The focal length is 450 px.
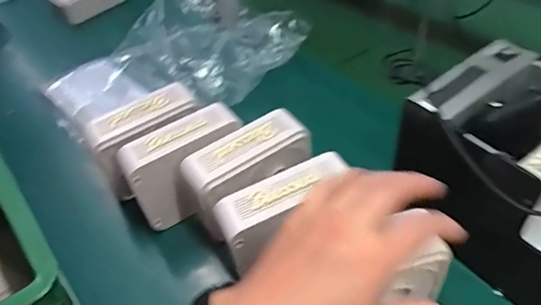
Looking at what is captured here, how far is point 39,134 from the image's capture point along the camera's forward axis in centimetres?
69.7

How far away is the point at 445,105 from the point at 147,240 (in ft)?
1.191

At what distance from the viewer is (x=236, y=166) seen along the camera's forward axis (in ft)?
1.363

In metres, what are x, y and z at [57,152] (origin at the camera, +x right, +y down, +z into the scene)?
(-0.322, 0.001, 0.682)

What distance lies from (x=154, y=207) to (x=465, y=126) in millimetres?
304

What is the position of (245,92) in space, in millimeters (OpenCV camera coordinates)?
(-35, -84, 634)

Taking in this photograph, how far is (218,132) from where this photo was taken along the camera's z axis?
444 millimetres

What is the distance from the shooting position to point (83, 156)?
60.8cm

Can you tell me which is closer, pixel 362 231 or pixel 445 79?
pixel 362 231

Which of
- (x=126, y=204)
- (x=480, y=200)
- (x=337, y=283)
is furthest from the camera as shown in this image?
(x=126, y=204)

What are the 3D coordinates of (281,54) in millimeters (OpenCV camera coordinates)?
(16, -140, 647)

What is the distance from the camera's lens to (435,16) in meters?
0.883

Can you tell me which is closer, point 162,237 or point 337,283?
point 337,283

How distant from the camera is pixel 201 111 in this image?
47.3 cm

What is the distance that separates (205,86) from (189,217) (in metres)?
0.174

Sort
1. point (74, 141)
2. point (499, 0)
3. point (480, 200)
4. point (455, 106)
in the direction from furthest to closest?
point (499, 0) > point (74, 141) > point (480, 200) > point (455, 106)

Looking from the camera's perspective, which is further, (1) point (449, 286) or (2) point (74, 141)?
(2) point (74, 141)

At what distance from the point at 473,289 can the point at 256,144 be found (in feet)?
0.783

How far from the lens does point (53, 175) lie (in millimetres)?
720

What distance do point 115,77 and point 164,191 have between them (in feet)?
0.999

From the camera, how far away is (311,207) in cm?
30.0

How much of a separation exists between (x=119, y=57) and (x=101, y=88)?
2.24 inches

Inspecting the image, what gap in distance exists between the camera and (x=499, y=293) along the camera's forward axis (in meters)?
0.407
